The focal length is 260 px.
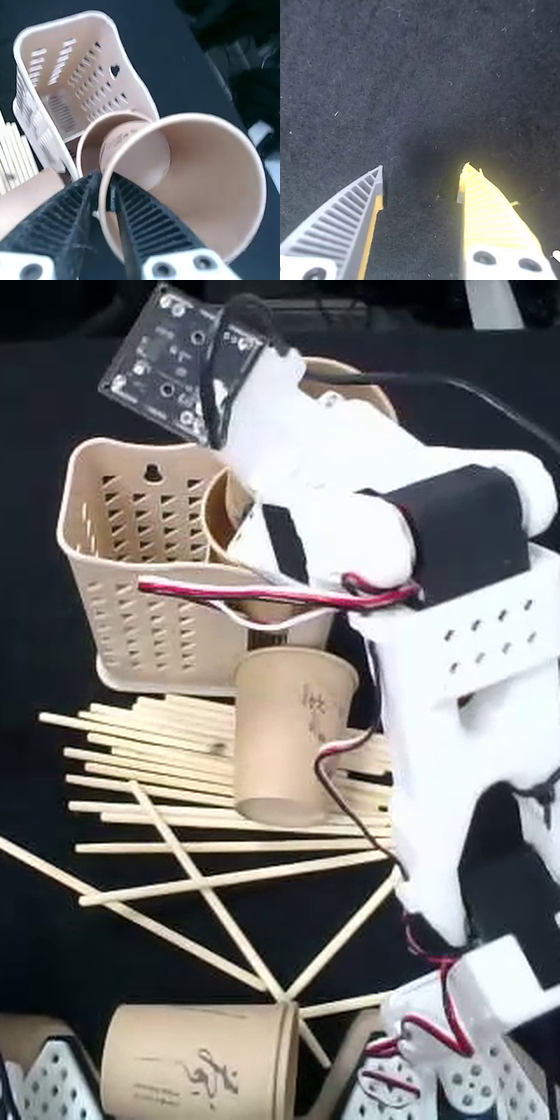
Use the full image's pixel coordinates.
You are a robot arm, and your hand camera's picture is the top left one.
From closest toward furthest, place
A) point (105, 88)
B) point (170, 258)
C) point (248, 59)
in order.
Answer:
point (170, 258) < point (105, 88) < point (248, 59)

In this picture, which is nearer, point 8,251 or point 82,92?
point 8,251

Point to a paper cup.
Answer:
(200,175)

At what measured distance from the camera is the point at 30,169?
0.975ft

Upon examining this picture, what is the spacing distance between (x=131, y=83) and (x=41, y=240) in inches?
5.48

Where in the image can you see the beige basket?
[66, 75]

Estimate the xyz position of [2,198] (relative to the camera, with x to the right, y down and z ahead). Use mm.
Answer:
(-117, 50, 219)

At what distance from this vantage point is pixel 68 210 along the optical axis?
99 millimetres

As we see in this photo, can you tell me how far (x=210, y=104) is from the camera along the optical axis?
411 mm

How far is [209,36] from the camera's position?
0.750 metres

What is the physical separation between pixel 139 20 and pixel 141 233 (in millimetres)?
341

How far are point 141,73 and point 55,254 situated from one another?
31.3 cm

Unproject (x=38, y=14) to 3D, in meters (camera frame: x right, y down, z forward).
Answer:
(-0.123, -0.152, 0.311)

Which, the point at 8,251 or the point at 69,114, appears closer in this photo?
the point at 8,251

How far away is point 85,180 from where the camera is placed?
118 mm

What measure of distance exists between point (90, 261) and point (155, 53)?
0.287 metres

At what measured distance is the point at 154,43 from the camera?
1.235ft

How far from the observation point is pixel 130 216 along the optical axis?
99 millimetres

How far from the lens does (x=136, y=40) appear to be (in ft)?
1.196
